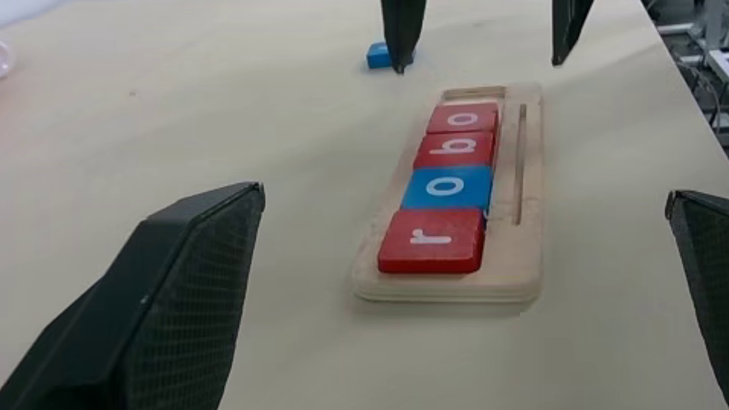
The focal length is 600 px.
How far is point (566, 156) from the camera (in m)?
0.26
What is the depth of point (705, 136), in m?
0.26
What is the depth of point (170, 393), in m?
0.07
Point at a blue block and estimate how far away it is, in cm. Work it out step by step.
Pixel: (455, 188)
Endpoints: (407, 185), (489, 189)
Size in pixels = √((489 - 407)² + (189 - 185)²) = 82 px
Real size ≈ 3.2 cm
Distance = focal length × real size / size in pixels = 600 × 3.2 / 82 = 23.4 cm
